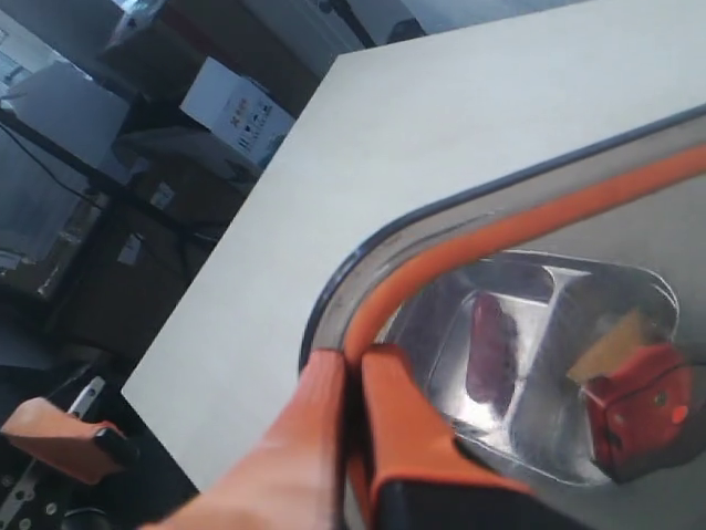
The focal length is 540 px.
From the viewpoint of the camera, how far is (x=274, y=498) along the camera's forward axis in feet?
0.22

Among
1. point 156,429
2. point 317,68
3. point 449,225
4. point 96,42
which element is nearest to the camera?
point 449,225

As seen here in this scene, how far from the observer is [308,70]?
202.9 centimetres

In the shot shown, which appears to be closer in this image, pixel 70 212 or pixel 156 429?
pixel 156 429

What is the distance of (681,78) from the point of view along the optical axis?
1.635ft

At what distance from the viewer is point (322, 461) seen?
0.08 m

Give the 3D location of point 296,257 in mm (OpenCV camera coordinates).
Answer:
(-80, -11, 768)

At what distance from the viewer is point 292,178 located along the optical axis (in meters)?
0.90

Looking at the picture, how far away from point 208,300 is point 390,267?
0.79 metres

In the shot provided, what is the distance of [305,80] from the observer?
2021 mm

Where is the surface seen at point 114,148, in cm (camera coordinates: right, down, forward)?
(-89.0, -43.4, 203.1)

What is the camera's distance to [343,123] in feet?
2.90

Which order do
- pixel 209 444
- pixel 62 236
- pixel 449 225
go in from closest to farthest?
pixel 449 225 → pixel 209 444 → pixel 62 236

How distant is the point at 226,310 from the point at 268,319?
0.379 feet

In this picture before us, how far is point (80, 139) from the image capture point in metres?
1.94

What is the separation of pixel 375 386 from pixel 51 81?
2.19 m

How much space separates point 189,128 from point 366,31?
0.81m

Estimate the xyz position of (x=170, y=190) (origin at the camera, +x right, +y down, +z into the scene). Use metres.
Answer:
(-0.629, -0.257, 1.882)

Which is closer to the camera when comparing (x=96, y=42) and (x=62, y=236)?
(x=62, y=236)

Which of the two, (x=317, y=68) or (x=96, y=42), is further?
(x=96, y=42)

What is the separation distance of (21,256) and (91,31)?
130.7 cm

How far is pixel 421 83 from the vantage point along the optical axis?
2.592 ft

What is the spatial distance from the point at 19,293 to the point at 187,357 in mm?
1134
